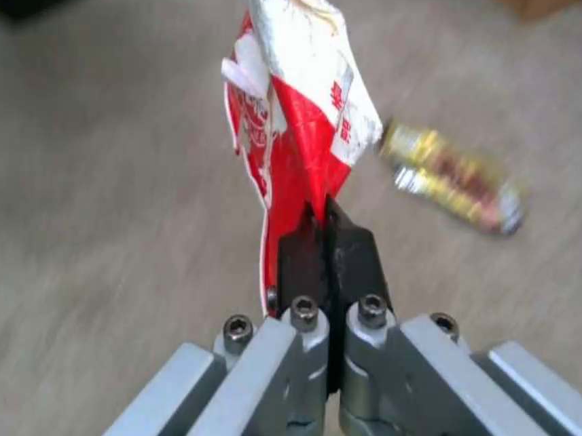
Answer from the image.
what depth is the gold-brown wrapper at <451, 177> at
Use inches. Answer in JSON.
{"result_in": 16.6}
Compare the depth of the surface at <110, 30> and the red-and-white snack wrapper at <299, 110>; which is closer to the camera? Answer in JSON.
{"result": "red-and-white snack wrapper at <299, 110>"}
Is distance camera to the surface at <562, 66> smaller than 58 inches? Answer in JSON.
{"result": true}
